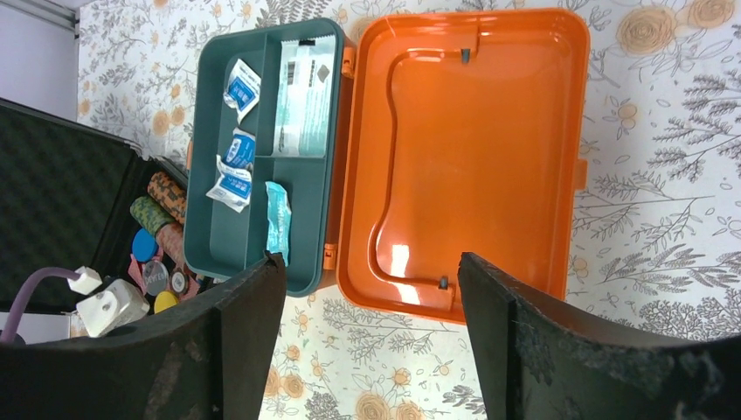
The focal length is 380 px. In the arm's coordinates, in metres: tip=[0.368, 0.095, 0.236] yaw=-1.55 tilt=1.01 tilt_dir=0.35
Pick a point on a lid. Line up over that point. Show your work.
Lid: at (467, 172)
Where the gripper would land: (487, 245)
Error right in the picture ≈ 0.002 m
Error up in the picture ≈ 0.057 m
Picture right, in the arm's axes = (cos(yaw), sin(yaw)) = (cos(-1.55), sin(-1.55)) = (0.021, -1.000)
Picture up, in the arm's axes = (-sin(yaw), cos(yaw)) = (1.000, 0.021)
Move = error right · picture right + error up · picture up = 0.002 · (0.021, -1.000) + 0.057 · (1.000, 0.021) = (0.057, -0.001) m
New position = tip + move = (0.368, 0.095) + (0.057, -0.001) = (0.425, 0.094) m
Distance to move = √(0.057² + (-0.001)²) = 0.057 m
Lined up before the move (within 0.02 m)? 0.057 ≥ 0.02, so no
